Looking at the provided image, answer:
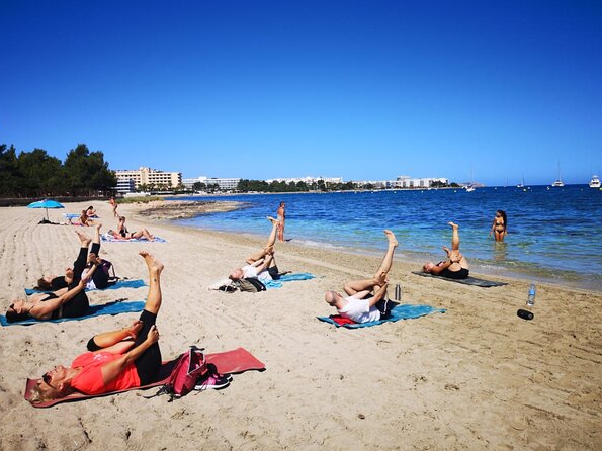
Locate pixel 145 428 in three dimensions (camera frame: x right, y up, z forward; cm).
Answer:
(-136, -178, 345)

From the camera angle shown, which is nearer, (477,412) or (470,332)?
(477,412)

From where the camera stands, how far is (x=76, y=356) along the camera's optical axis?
4.92 m

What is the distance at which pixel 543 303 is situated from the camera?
724 cm

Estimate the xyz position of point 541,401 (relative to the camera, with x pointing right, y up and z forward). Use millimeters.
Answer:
(2342, -1718, 3850)

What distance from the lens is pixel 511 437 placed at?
3.32 metres

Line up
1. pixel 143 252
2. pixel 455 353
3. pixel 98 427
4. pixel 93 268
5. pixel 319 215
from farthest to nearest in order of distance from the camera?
pixel 319 215
pixel 93 268
pixel 455 353
pixel 143 252
pixel 98 427

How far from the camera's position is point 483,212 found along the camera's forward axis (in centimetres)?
3656

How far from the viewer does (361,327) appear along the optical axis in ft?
19.5

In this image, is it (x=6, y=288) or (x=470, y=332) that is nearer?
(x=470, y=332)

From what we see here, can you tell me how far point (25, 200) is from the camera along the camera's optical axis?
41.9 m

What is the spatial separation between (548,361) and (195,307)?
5.34 m

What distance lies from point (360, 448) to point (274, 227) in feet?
20.8

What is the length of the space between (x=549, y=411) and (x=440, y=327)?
2343 millimetres

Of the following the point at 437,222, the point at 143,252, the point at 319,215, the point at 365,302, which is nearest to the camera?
the point at 143,252

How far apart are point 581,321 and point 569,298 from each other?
5.01 feet

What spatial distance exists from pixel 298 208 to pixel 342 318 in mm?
49148

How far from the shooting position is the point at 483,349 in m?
5.15

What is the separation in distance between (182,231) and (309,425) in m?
20.9

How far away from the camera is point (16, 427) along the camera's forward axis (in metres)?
3.39

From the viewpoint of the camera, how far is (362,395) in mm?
4003

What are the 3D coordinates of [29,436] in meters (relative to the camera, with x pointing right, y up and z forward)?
(-2.25, -1.75, 3.27)

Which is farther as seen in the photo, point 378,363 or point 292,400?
point 378,363
